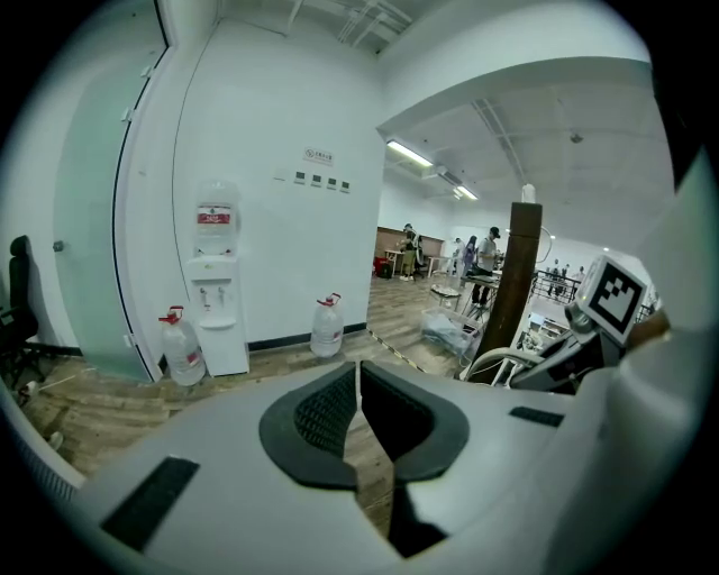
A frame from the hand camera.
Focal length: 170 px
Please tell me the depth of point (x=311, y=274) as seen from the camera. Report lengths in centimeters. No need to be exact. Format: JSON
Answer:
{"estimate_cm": 135}
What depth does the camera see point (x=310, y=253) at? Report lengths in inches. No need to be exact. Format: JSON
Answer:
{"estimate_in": 51}
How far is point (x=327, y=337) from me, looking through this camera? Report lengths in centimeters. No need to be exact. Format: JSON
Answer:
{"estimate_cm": 129}
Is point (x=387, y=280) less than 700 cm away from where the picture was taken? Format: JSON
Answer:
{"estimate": true}
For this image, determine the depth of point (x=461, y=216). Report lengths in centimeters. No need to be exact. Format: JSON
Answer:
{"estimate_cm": 485}
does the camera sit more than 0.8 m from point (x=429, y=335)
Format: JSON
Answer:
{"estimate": true}
